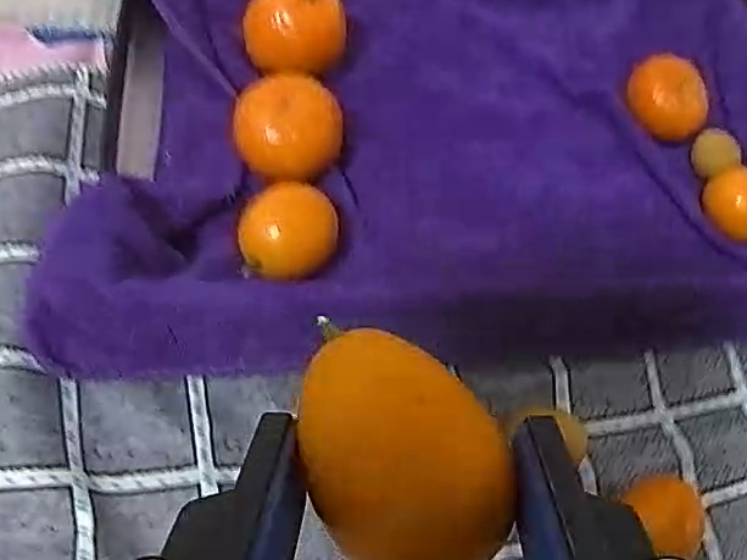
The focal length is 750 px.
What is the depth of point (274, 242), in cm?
23.9
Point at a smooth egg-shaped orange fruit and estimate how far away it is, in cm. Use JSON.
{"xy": [405, 458], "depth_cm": 10.4}
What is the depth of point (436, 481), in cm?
10.4
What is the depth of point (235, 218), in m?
0.263
